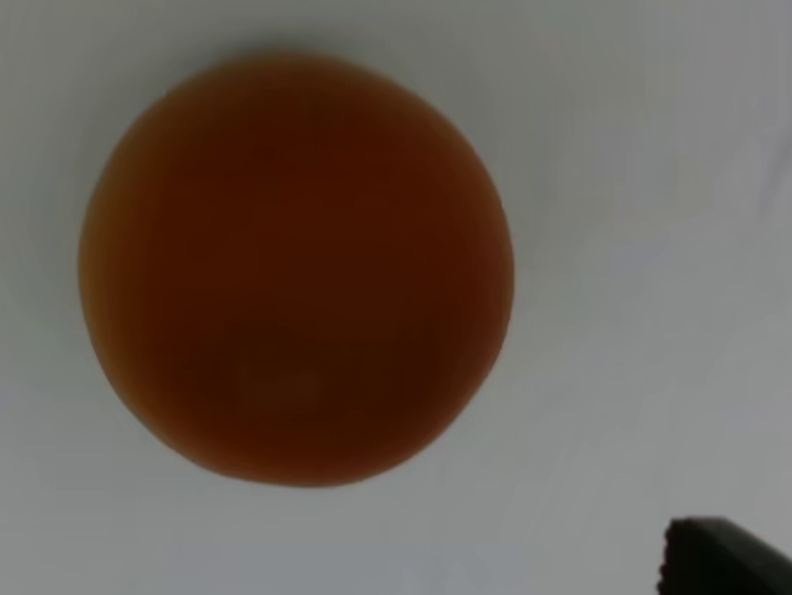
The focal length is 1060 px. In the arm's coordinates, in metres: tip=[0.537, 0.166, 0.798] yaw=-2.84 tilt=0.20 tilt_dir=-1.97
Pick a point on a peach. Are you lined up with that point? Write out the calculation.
Peach: at (296, 268)
Going straight down, the gripper lands at: (284, 461)
Gap right in the picture ≈ 0.002 m
Gap up in the picture ≈ 0.029 m
Picture right, in the arm's axes = (cos(yaw), sin(yaw)) = (cos(-2.84), sin(-2.84)) = (-0.955, -0.297)
Picture up, in the arm's axes = (-sin(yaw), cos(yaw)) = (0.297, -0.955)
Move = gap right × picture right + gap up × picture up = 0.002 × (-0.955, -0.297) + 0.029 × (0.297, -0.955) = (0.007, -0.028) m
Target = tip + move = (0.537, 0.166) + (0.007, -0.028) = (0.544, 0.138) m
Distance to move = √(0.007² + (-0.028)²) = 0.029 m
Lined up (within 0.02 m)? 0.029 ≥ 0.02, so no
